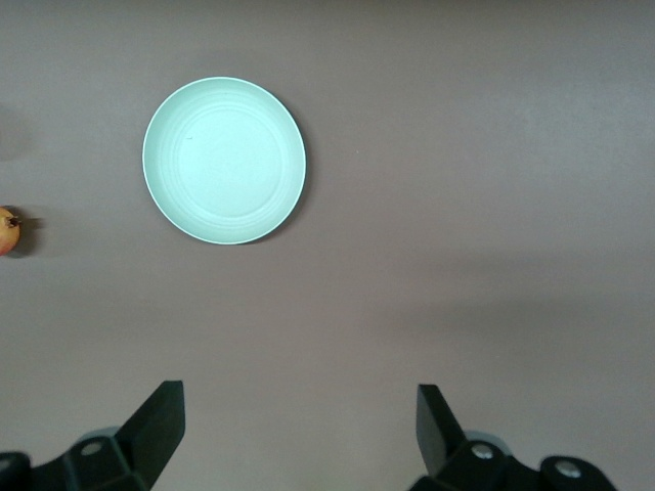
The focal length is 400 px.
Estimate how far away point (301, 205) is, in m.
0.576
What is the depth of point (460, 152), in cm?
55.8
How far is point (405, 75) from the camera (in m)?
0.542
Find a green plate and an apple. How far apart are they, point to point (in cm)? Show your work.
Green plate: at (223, 150), depth ≈ 56.4 cm
Apple: at (10, 224), depth ≈ 55.4 cm
Difference in the image plane ≈ 31.7 cm
Depth difference = 56.4 − 55.4 = 1.0 cm
Straight-line distance = √(difference in the image plane² + depth difference²) = √(31.7² + 1.0²) = 31.7 cm
